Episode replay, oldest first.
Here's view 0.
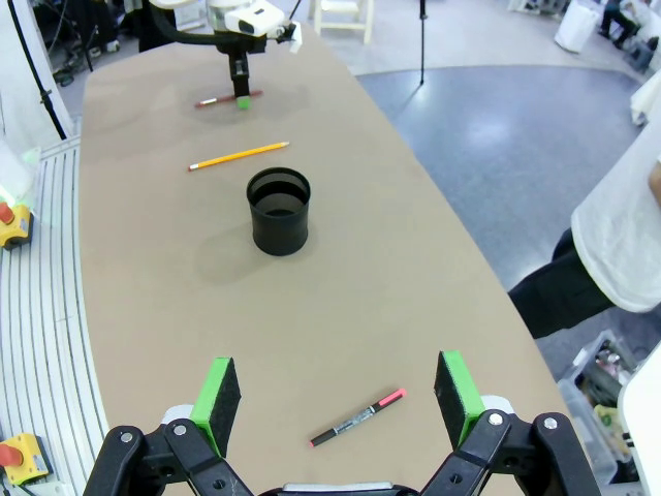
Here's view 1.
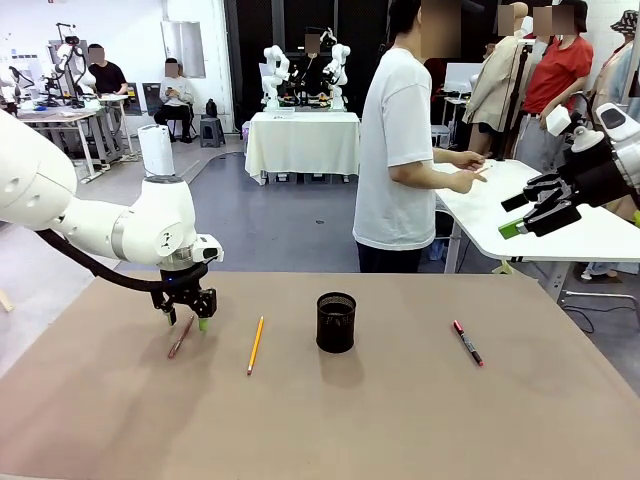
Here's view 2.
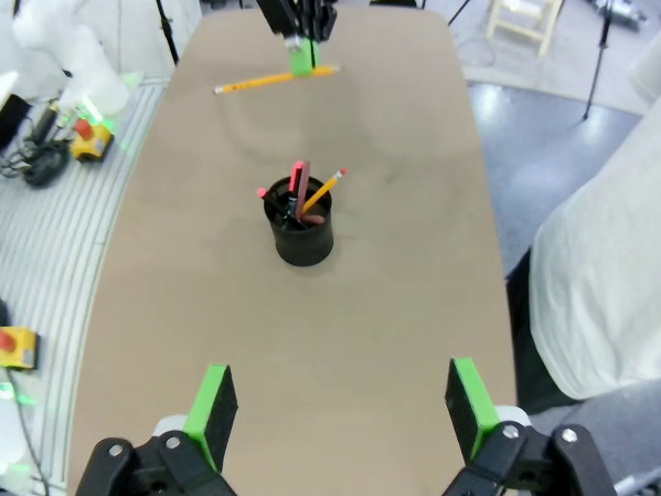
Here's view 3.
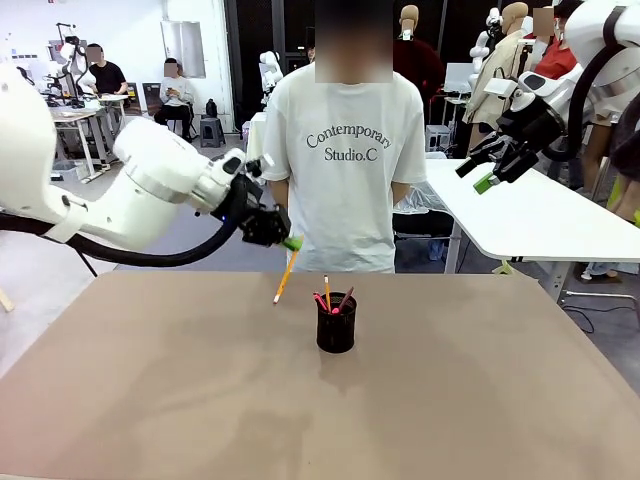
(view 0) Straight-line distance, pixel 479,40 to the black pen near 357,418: 3.57 meters.
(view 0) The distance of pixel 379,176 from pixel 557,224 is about 1.74 meters.
